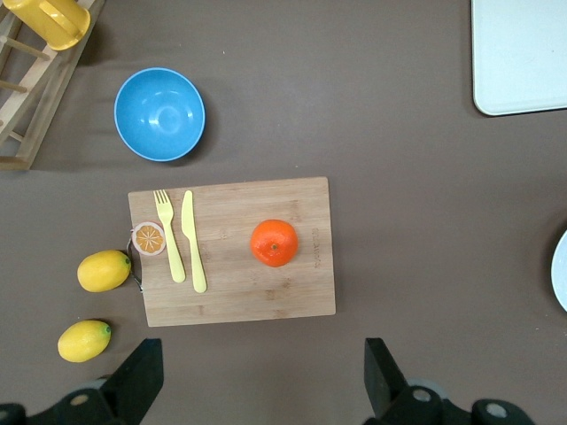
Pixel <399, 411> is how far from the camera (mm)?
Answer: 97 mm
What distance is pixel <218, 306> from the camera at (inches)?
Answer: 23.4 in
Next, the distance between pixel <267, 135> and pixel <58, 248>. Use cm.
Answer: 41.1 cm
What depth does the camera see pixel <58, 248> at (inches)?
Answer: 23.3 in
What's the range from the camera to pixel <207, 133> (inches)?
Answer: 22.2 in
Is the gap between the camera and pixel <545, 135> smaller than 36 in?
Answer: yes
